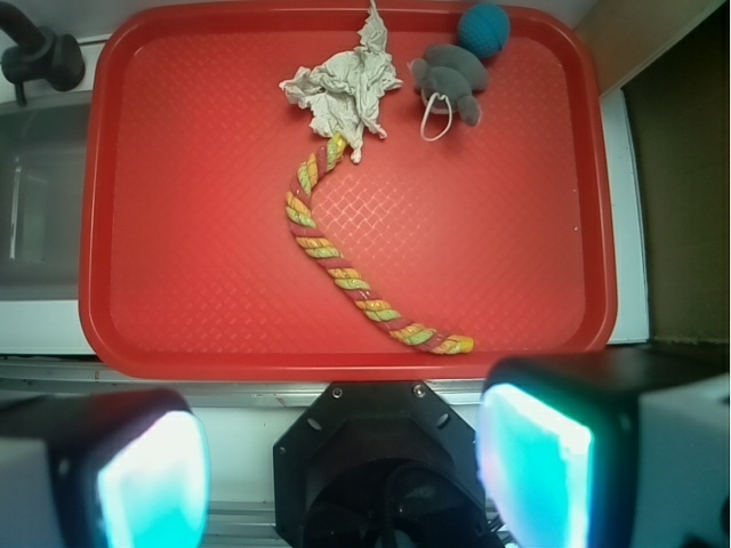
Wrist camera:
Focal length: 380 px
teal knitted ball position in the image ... (484, 29)
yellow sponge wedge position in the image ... not in view
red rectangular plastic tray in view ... yes
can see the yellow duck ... no
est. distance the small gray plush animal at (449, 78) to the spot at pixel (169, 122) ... 22 cm
